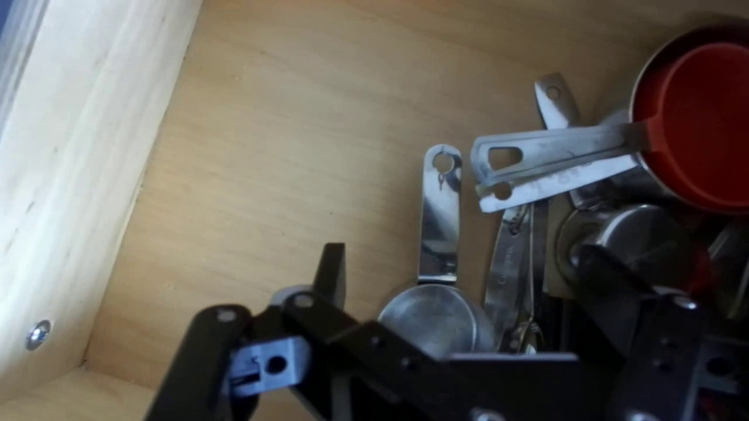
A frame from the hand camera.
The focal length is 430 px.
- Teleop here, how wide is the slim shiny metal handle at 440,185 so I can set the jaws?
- 1.7 centimetres.
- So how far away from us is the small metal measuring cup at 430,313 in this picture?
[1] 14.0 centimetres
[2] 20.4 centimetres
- 2
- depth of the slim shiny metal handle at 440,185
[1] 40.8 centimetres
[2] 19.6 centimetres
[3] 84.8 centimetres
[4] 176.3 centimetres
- 2
